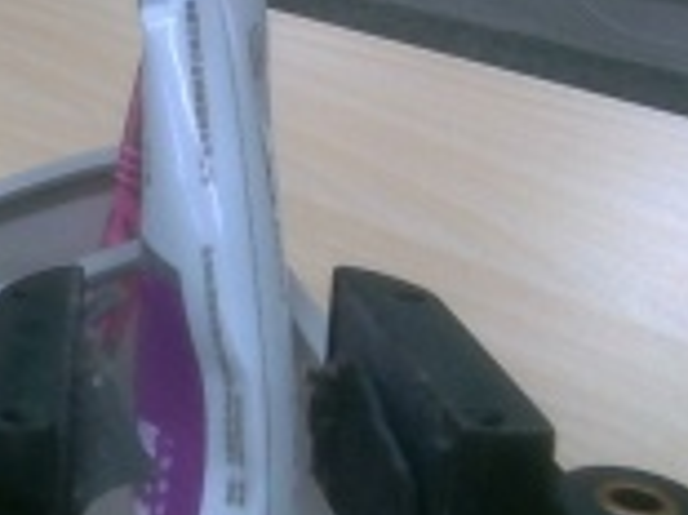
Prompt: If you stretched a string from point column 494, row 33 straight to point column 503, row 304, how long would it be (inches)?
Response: about 52.3in

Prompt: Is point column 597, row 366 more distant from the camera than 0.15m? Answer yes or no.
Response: yes

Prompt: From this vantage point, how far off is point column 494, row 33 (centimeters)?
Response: about 161.0cm

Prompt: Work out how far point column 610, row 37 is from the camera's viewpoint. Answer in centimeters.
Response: about 159.8cm

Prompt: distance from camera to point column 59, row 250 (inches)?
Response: about 8.3in

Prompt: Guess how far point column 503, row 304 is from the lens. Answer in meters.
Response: about 0.346m

